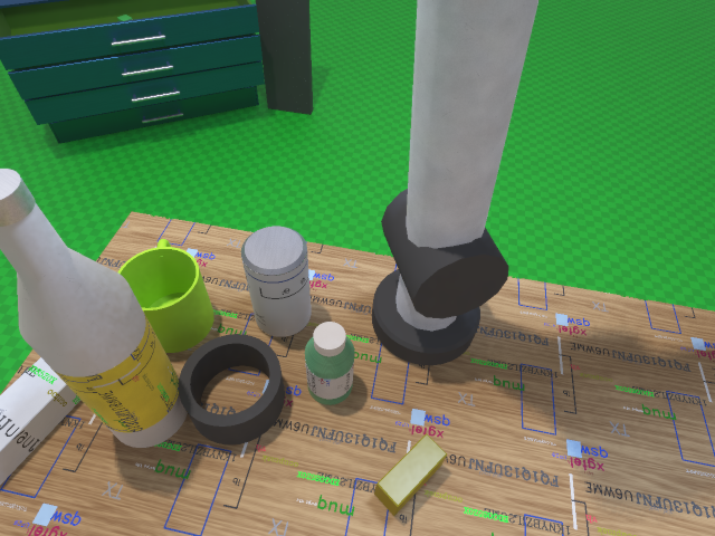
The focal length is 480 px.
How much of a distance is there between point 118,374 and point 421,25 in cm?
32.9

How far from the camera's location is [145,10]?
160.8 centimetres

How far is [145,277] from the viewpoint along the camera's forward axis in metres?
0.543

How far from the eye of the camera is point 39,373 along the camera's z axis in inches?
18.79

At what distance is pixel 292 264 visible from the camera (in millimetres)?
469

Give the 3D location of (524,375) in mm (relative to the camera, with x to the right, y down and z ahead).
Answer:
(186, 120, 537)

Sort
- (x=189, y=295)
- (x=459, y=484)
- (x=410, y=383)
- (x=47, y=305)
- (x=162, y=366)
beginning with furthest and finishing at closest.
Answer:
(x=410, y=383)
(x=189, y=295)
(x=459, y=484)
(x=162, y=366)
(x=47, y=305)

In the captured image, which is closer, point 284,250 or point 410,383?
point 284,250

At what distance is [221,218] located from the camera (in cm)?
154.8

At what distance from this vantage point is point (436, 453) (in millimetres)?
444

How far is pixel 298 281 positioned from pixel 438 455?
0.213 metres

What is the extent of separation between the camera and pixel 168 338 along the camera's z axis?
516 millimetres

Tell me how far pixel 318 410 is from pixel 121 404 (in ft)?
0.624

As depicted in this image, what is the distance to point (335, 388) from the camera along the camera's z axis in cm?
47.7

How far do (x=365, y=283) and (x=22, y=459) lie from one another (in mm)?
398

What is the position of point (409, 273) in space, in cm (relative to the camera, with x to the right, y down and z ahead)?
(4.8, 0.5, 44.5)

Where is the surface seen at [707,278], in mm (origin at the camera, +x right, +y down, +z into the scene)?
(1065, 32, 1465)

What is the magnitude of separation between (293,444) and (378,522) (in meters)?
0.107

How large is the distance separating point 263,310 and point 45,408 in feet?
0.729

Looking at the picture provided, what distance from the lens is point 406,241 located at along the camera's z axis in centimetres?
45.3

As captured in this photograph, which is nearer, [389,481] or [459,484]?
[389,481]

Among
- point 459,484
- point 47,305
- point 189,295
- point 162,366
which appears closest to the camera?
point 47,305

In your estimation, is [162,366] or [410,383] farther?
[410,383]
